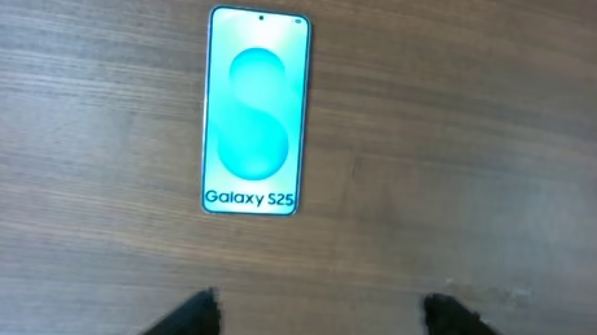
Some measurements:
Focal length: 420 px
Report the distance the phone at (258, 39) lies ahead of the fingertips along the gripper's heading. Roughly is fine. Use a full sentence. For the fingertips to be even with the phone at (258, 39), the arm must advance 23 centimeters.
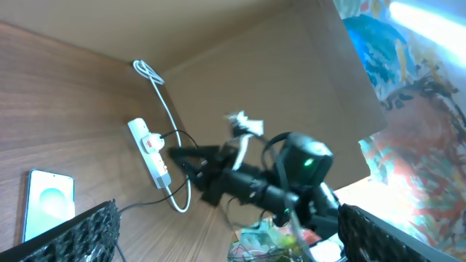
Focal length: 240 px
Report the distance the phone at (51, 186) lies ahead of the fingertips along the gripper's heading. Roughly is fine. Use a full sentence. For the fingertips to be even with the phone at (51, 186), the arm must advance 21 centimeters.
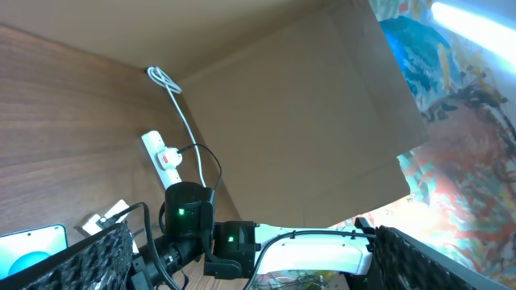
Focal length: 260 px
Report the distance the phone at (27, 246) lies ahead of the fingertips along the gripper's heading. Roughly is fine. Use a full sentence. For the fingertips to be even with the phone at (27, 246), the arm must advance 15 centimeters.
